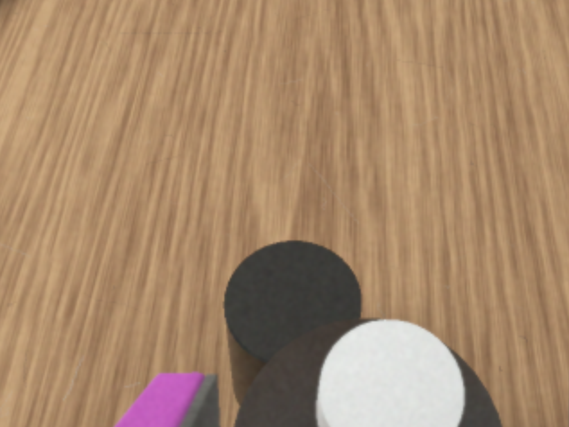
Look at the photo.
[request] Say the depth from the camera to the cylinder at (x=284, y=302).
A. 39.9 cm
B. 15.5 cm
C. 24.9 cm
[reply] C
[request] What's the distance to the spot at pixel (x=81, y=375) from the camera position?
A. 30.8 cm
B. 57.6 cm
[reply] A
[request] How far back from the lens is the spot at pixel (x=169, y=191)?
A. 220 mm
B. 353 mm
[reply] B
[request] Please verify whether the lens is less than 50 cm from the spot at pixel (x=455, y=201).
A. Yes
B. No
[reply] A
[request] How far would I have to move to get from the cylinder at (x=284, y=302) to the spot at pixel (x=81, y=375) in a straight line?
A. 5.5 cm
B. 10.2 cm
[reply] B
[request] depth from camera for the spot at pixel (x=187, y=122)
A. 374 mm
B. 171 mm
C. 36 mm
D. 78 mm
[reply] A
